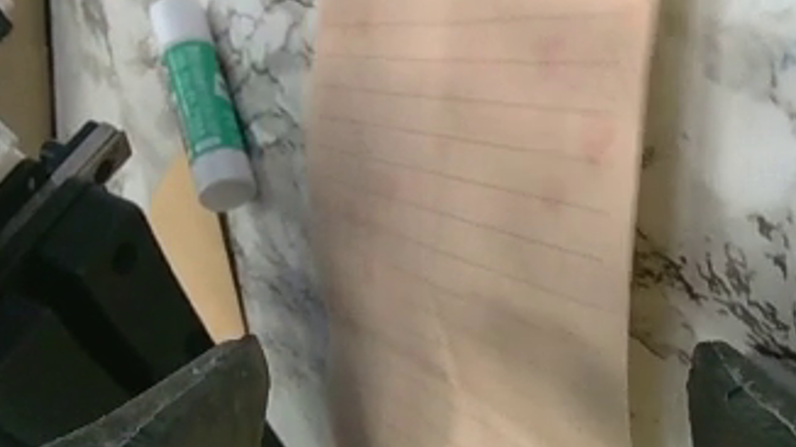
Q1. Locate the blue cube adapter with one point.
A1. There isn't a blue cube adapter in this view.

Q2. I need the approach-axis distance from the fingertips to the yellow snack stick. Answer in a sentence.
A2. I don't see a yellow snack stick.

